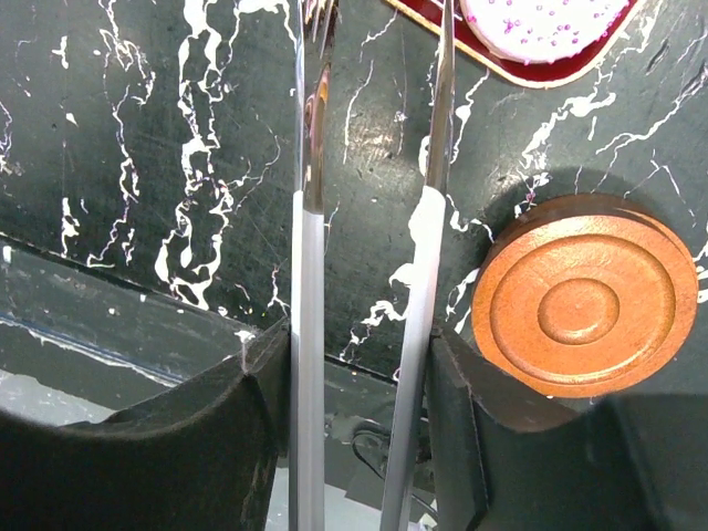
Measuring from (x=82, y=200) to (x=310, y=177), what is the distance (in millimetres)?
232

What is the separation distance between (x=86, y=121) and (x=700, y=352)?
382 mm

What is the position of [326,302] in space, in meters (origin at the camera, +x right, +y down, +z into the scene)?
(-0.017, 0.023, 0.305)

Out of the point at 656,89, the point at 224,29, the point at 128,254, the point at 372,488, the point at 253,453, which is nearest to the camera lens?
the point at 253,453

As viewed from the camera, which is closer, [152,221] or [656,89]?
[656,89]

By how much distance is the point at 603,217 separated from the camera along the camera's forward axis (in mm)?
212

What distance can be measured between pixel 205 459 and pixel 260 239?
0.23 meters

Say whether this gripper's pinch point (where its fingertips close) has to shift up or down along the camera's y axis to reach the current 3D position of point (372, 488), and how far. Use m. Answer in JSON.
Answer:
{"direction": "down", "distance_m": 0.158}

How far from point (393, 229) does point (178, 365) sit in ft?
0.64

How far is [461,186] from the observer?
0.26 meters

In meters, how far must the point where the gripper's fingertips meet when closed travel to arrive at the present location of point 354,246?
0.14

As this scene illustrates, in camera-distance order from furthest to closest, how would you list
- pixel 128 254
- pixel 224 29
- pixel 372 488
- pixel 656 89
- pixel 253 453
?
pixel 372 488
pixel 128 254
pixel 224 29
pixel 656 89
pixel 253 453

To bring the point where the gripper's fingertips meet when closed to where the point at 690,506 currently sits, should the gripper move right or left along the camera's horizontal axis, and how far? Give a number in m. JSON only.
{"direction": "right", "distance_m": 0.018}

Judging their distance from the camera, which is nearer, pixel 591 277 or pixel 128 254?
pixel 591 277

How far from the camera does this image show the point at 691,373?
27.8 cm

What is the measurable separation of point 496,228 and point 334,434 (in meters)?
0.20

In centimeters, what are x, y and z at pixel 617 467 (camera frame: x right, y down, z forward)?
(1.8, 1.4, 3.2)

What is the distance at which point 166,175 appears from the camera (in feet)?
0.94

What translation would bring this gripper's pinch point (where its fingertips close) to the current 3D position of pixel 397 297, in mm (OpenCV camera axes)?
(25, 0, 145)

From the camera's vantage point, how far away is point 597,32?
183 mm

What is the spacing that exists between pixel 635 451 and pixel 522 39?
0.19 metres

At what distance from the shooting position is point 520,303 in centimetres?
24.3

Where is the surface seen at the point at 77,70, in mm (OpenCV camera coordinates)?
(-149, -105, 268)

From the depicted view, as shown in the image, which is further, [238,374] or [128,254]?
[128,254]

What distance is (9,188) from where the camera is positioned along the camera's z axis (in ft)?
1.03

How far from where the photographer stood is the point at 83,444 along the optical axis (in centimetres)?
4.4

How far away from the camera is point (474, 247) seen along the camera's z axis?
0.27 m
